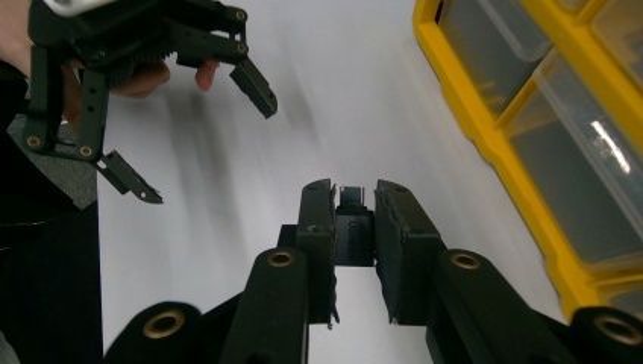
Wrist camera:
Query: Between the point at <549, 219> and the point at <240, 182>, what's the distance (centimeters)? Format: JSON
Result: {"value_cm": 23.3}
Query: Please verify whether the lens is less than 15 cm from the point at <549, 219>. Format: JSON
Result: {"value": false}
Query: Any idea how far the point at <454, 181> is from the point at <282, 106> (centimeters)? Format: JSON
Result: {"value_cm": 16.3}
